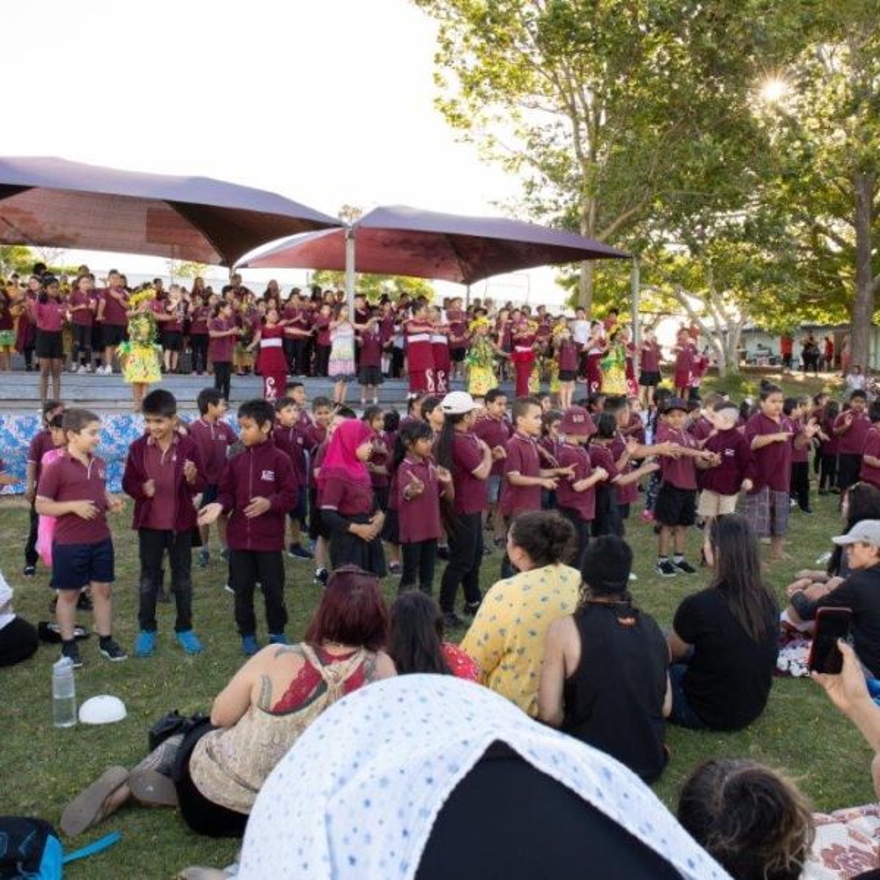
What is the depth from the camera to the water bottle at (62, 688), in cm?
478.1
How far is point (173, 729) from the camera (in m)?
4.184
